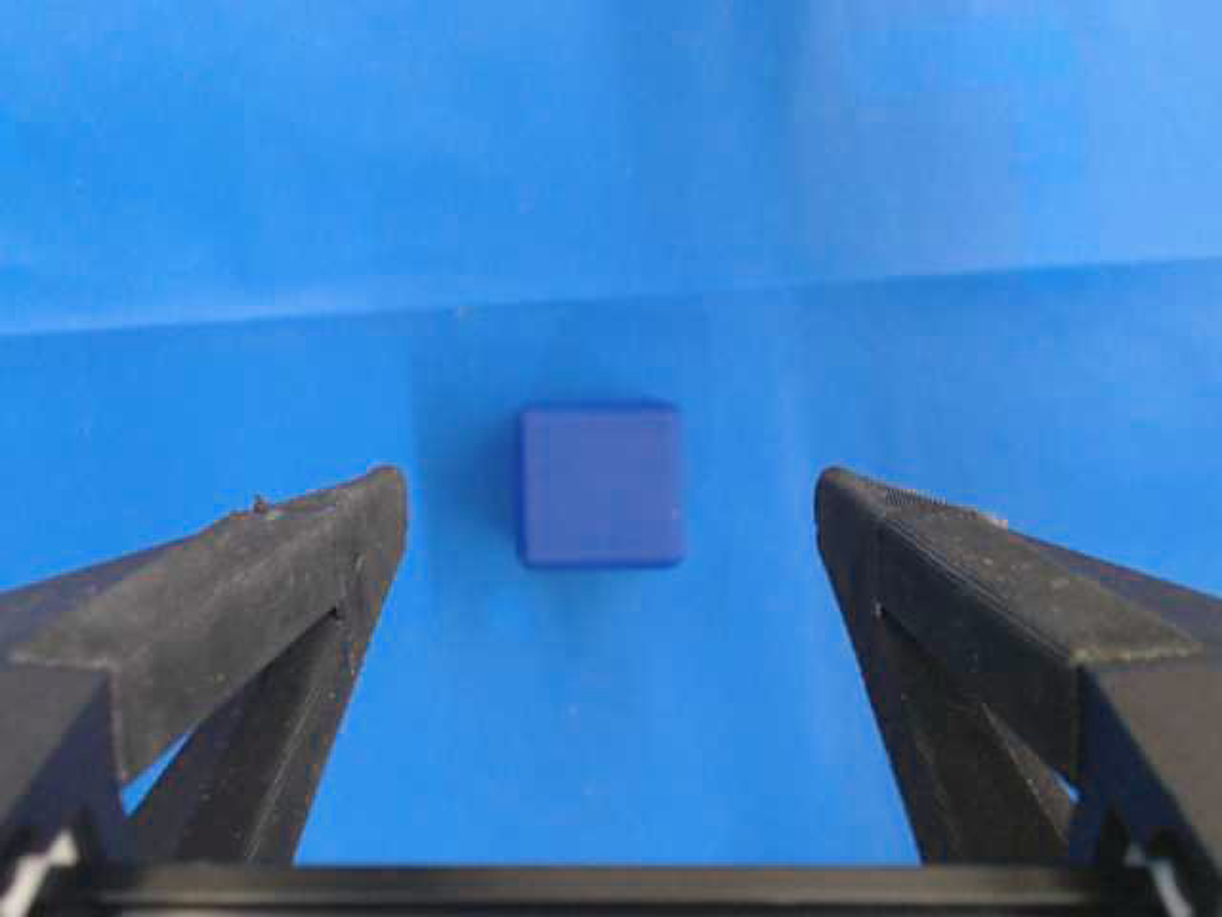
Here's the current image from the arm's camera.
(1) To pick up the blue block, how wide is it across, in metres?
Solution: 0.039 m.
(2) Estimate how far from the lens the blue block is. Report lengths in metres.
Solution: 0.291 m.
